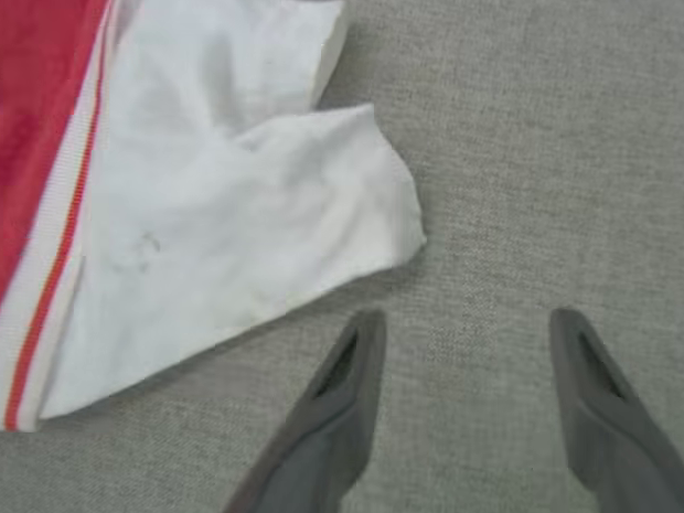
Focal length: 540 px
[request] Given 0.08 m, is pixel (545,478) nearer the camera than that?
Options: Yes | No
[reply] No
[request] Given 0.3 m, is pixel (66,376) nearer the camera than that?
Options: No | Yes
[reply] Yes
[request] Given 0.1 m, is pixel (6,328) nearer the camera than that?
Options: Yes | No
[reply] No
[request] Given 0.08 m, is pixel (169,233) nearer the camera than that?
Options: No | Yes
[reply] No
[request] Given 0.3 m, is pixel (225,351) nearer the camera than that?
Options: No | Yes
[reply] Yes
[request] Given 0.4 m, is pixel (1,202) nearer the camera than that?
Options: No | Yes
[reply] Yes
